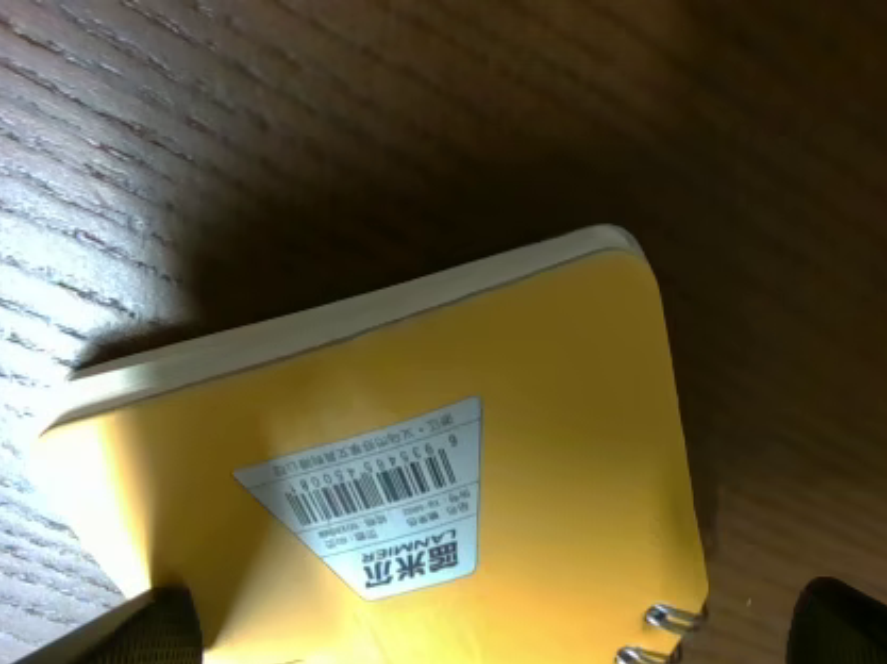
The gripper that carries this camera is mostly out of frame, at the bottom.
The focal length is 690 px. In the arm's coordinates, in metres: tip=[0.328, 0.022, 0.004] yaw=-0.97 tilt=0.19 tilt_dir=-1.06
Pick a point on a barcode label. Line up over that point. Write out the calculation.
Barcode label: at (358, 492)
Where the gripper would land: (477, 616)
Offset right in the picture ≈ -0.014 m
Offset up in the picture ≈ 0.023 m
Picture right, in the arm's axes = (cos(yaw), sin(yaw)) = (cos(-0.97), sin(-0.97)) = (0.565, -0.825)
Picture up, in the arm's axes = (-sin(yaw), cos(yaw)) = (0.825, 0.565)
Move = offset right × picture right + offset up × picture up = -0.014 × (0.565, -0.825) + 0.023 × (0.825, 0.565) = (0.011, 0.025) m
Target = tip + move = (0.328, 0.022) + (0.011, 0.025) = (0.339, 0.047) m
Length of the move = √(0.011² + 0.025²) = 0.027 m
Lined up to begin with (within 0.02 m)? 0.027 ≥ 0.02, so no
